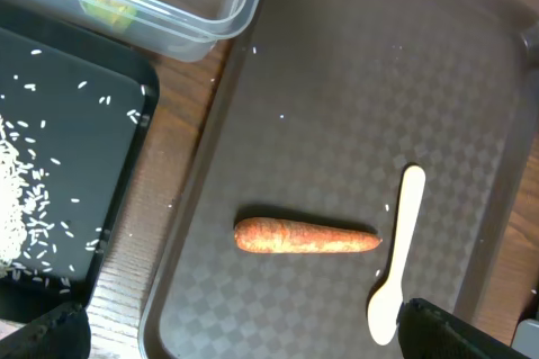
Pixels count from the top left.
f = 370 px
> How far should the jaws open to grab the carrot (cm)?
Around 2.4 centimetres
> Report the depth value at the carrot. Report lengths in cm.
Around 28.2 centimetres
